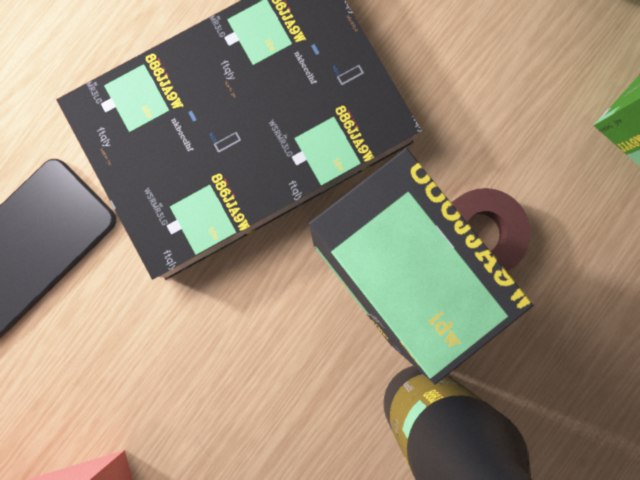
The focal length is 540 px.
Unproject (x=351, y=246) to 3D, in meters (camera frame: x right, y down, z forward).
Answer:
(0.015, 0.003, 0.259)

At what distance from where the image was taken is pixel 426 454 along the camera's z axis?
0.27 meters

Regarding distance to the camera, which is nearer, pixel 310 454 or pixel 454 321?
pixel 454 321

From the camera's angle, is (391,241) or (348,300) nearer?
(391,241)

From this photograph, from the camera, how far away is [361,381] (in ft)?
1.37

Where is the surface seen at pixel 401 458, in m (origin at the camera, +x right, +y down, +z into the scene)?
(0.062, 0.167, 0.413)

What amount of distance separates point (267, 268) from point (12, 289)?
0.20 m

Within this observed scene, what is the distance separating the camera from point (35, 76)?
0.44 meters

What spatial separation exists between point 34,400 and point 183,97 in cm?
26.0

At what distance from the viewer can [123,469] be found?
403mm

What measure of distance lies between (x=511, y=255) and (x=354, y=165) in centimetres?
13.6

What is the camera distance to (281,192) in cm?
39.5

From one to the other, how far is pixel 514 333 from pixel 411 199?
0.21 m

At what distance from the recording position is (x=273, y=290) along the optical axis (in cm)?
42.4

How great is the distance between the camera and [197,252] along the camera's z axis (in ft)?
1.29

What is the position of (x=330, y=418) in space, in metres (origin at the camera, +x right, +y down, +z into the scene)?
(0.008, 0.137, 0.416)

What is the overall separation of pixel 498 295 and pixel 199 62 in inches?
10.95

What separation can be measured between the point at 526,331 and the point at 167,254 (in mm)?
280

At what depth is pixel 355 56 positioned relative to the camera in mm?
403

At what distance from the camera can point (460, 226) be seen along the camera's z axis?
0.853 feet

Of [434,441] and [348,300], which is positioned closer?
[434,441]
